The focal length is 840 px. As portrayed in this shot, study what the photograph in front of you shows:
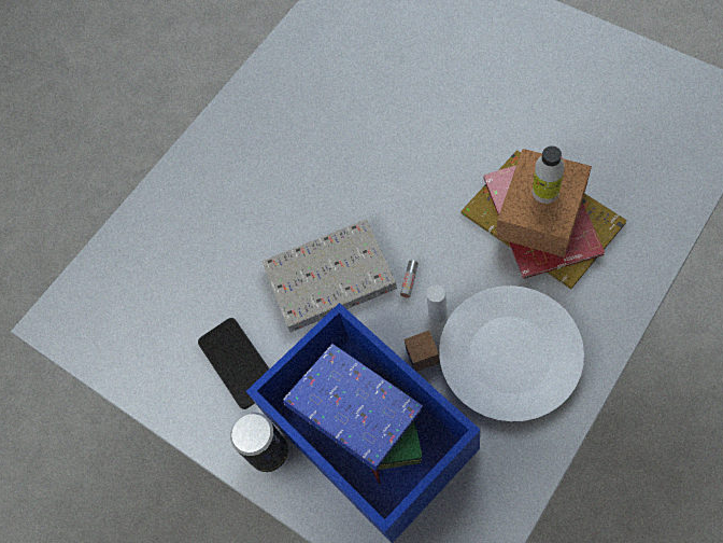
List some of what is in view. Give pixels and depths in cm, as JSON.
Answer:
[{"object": "can", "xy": [258, 442], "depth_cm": 124.9}, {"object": "book", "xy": [353, 406], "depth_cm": 127.1}, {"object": "bottle", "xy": [548, 176], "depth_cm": 133.0}]

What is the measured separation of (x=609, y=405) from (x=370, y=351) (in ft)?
3.72

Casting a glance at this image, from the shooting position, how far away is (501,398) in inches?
53.17

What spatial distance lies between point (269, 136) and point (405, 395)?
2.052 feet

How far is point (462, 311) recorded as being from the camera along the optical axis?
4.637 ft

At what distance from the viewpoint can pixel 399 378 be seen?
4.402ft

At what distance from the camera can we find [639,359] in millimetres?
2300

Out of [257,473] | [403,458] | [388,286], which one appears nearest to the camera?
[403,458]

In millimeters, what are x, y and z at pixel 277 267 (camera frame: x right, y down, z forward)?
(-148, -7, 1479)

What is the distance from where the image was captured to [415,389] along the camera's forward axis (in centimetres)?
130.5

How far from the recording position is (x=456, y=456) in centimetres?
121.4

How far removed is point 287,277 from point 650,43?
851 mm

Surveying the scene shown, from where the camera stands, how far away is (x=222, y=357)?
4.719ft

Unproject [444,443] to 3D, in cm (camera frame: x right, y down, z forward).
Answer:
(13.3, 27.5, 133.4)

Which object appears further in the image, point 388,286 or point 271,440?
point 388,286

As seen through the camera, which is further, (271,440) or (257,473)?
(257,473)

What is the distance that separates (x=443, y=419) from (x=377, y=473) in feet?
0.44

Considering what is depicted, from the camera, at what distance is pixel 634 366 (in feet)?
7.52
